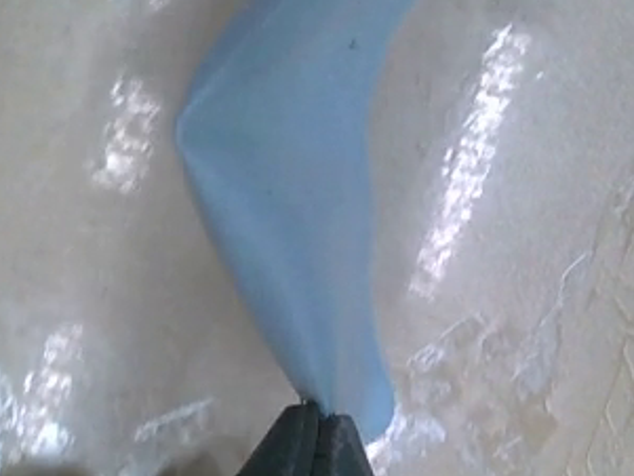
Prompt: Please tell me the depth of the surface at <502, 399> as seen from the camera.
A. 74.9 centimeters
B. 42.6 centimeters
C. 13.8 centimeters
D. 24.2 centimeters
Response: D.

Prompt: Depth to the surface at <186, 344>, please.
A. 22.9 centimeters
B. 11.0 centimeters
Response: A.

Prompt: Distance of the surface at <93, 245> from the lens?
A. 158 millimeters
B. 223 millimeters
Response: B.

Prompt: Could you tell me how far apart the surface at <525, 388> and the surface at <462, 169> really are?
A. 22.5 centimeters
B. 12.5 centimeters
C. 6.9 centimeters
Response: C.

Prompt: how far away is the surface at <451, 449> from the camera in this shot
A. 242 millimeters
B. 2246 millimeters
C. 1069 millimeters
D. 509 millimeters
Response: A.

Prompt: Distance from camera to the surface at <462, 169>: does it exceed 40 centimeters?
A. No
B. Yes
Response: A.

